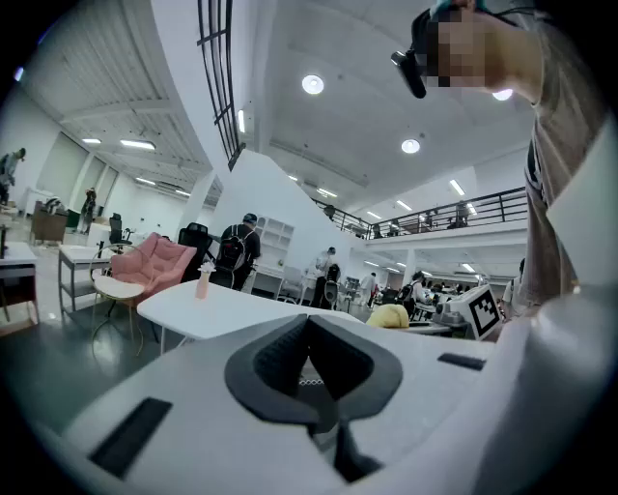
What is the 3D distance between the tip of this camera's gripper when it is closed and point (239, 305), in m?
0.79

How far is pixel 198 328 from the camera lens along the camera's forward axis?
1.253ft

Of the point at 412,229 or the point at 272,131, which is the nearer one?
the point at 412,229

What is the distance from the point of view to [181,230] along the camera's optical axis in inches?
71.40

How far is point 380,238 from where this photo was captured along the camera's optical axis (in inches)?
225.75

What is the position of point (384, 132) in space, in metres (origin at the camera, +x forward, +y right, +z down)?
(3.814, 2.547, -3.751)

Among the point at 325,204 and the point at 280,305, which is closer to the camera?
the point at 280,305

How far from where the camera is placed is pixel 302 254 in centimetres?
383.1

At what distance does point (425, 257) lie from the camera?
15.900 feet

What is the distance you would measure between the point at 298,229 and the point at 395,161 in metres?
4.73

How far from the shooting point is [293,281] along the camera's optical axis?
3.64 meters

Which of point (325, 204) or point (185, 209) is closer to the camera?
point (185, 209)

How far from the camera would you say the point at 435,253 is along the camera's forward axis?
4020mm

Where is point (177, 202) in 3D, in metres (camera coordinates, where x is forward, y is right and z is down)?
(4.533, -5.211, -1.714)

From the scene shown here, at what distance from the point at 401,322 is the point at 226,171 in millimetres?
4130

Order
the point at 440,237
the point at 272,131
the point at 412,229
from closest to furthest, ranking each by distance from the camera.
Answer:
the point at 440,237 → the point at 412,229 → the point at 272,131

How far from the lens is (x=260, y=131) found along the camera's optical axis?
13.927 ft

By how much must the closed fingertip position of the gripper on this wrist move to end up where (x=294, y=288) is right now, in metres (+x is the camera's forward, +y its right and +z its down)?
(3.290, -0.347, 0.978)

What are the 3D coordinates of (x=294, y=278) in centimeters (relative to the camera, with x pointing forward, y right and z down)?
(367.3, -36.3, 85.7)

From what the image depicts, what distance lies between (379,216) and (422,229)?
5.13 m

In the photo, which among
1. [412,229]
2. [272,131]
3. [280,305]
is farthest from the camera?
[272,131]

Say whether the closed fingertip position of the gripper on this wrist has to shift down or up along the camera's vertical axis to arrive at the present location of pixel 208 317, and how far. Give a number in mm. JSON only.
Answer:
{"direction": "down", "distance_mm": 231}

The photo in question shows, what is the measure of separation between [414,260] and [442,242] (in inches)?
42.96

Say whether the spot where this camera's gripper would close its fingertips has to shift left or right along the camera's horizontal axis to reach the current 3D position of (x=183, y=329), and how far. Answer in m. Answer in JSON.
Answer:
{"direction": "left", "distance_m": 0.400}

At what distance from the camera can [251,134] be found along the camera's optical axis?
5314mm

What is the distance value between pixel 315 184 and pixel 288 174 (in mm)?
1739

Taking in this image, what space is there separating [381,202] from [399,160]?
3.19 metres
